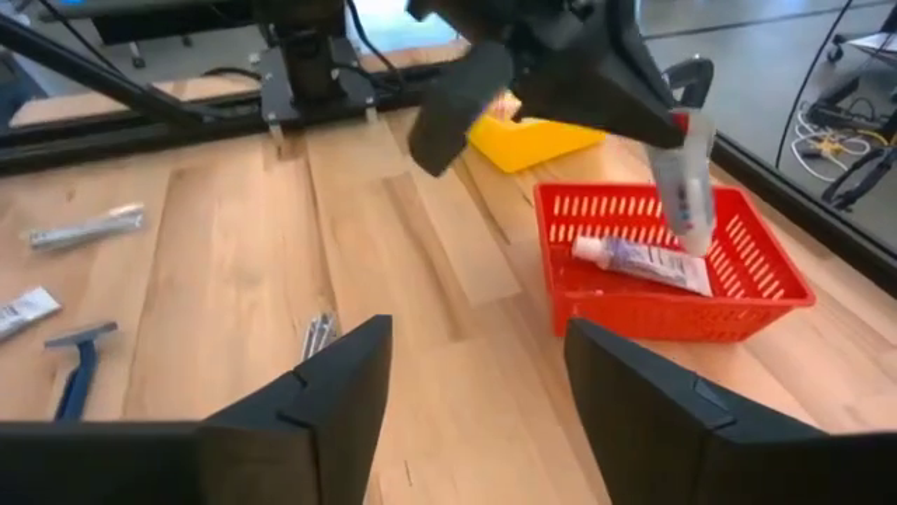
[request] What's the sideways direction that gets the gripper in line with the red bin located at x=659, y=303?
a) left
b) right
[reply] b)
[request] in the photo, which way should the gripper shift sideways to get out of the way of the white mini toothpaste tube?
a) right
b) left
[reply] b)
